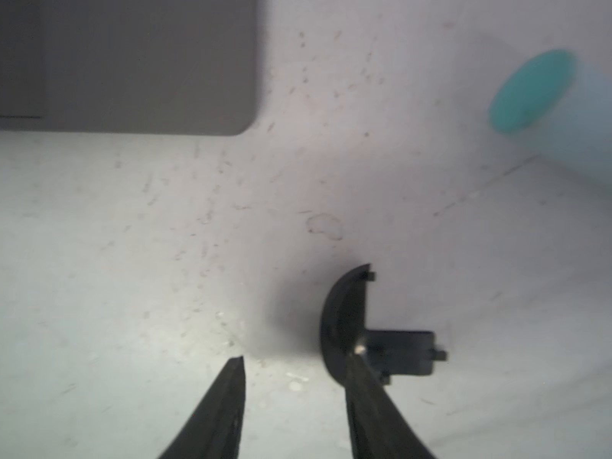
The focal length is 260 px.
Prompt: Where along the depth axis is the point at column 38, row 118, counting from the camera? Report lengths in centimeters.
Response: 9.8 cm.

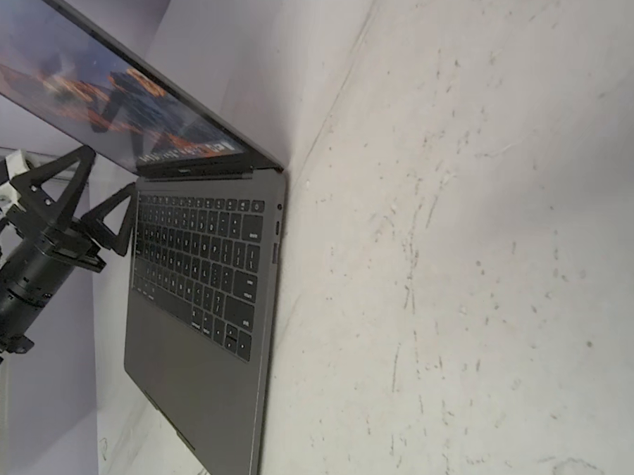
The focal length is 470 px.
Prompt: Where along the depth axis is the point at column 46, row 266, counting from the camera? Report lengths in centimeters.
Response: 45.1 cm.

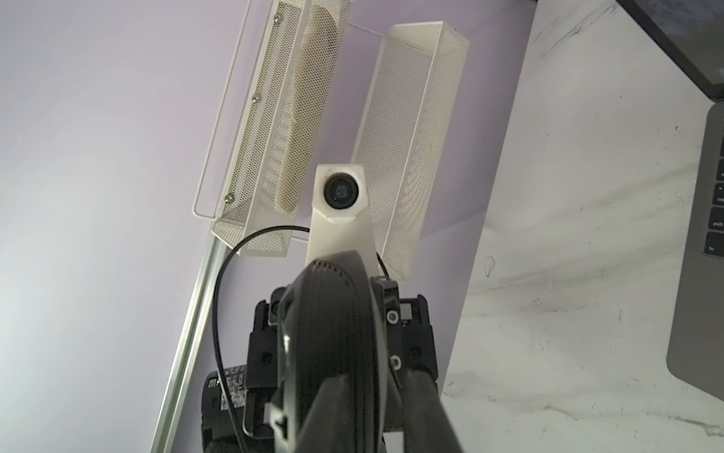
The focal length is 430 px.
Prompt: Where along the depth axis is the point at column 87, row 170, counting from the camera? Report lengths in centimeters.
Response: 60.0 cm.

